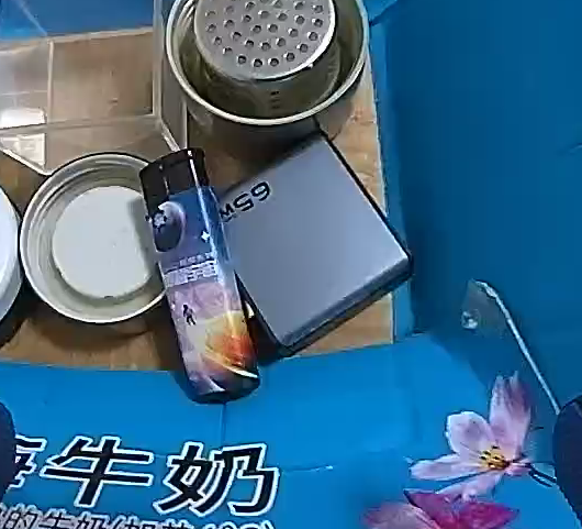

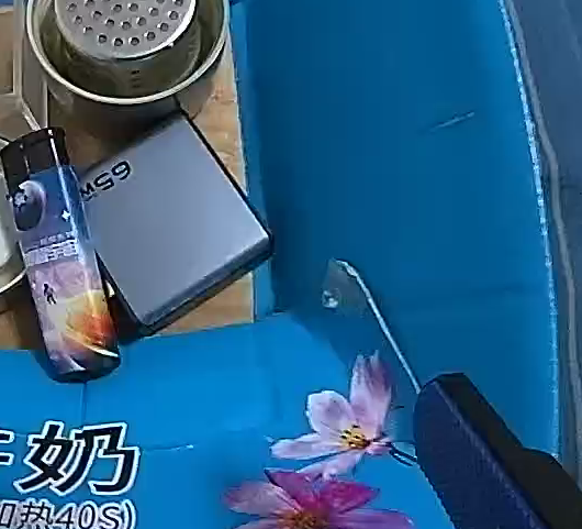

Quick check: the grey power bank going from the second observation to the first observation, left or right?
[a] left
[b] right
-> b
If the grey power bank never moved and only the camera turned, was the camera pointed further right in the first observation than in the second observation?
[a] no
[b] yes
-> a
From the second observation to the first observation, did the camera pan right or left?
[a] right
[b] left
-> b
